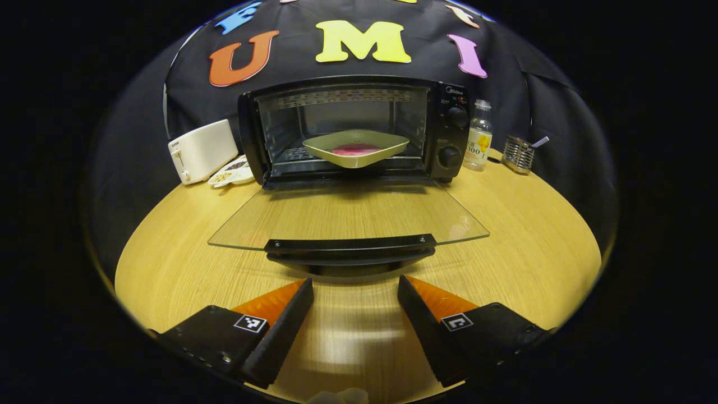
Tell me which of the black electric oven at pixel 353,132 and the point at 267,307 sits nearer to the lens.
point at 267,307
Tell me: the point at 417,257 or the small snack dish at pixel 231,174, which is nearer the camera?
point at 417,257
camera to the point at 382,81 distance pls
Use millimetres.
180
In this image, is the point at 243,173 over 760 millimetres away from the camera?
No
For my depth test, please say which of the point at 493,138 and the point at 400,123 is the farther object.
point at 493,138
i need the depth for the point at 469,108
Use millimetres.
191
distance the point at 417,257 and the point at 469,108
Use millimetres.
251
